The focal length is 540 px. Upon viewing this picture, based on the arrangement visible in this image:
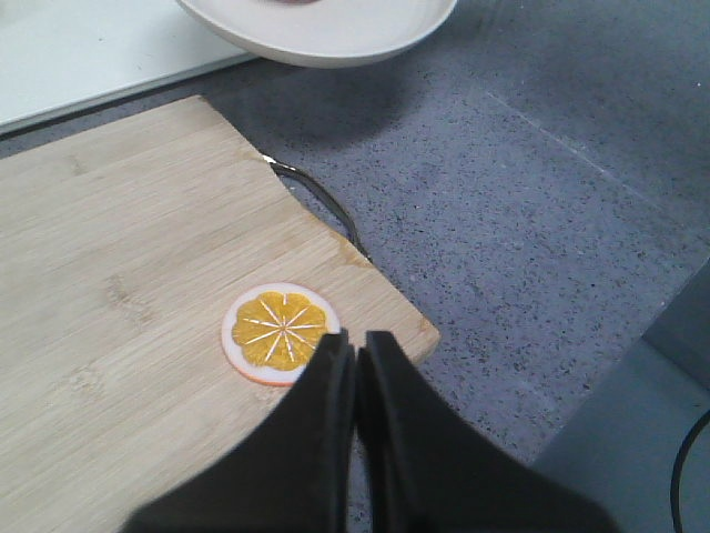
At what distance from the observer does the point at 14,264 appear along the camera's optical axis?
0.908 feet

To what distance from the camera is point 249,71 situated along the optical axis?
435 mm

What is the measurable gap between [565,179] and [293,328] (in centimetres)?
24.6

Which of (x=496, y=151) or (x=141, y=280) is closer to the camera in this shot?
(x=141, y=280)

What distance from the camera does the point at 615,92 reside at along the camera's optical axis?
49.2 centimetres

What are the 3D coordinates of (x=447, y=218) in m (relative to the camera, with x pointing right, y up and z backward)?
(0.061, 0.016, -0.362)

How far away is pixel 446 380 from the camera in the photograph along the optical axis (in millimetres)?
287

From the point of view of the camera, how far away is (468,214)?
36.7 cm

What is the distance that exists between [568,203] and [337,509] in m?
0.36

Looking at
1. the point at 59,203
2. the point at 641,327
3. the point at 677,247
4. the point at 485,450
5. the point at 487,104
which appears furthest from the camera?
the point at 487,104

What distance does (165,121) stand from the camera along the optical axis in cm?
36.0

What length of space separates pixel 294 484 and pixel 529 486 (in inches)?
1.11

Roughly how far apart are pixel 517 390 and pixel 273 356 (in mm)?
130

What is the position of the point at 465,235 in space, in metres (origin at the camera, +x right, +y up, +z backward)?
(0.071, 0.004, -0.354)

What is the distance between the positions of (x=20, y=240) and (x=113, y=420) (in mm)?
116

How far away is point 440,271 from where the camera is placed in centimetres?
33.3

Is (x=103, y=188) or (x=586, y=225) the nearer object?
(x=103, y=188)

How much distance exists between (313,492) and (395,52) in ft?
1.01

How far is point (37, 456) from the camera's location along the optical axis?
223 mm

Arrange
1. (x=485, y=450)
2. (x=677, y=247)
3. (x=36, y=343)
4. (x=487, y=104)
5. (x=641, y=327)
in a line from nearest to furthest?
(x=485, y=450)
(x=36, y=343)
(x=641, y=327)
(x=677, y=247)
(x=487, y=104)

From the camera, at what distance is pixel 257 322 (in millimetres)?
270

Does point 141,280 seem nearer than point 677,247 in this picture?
Yes

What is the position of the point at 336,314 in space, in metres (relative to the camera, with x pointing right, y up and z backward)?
(-0.010, -0.038, -0.284)
